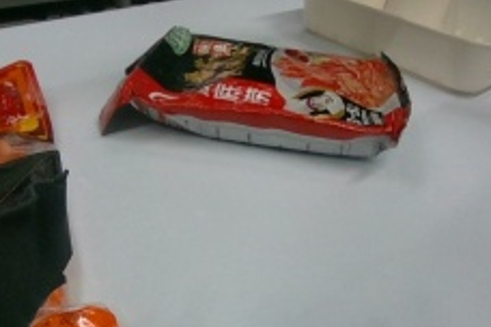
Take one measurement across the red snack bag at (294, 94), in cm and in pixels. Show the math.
Physical size ≈ 19.8 cm
Edges: (125, 78), (410, 106)
Size in pixels = √((410 − 125)² + (106 − 78)²) = 286 px
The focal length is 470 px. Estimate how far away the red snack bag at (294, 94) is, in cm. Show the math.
Distance from the camera = focal length × physical size ÷ size in pixels = 470 × 19.8 ÷ 286 = 32.5 cm
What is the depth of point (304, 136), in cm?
30.6
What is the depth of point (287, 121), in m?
0.30
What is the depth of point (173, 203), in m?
0.27
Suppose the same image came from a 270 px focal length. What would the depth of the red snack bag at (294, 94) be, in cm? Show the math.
Distance from the camera = focal length × physical size ÷ size in pixels = 270 × 19.8 ÷ 286 = 18.7 cm
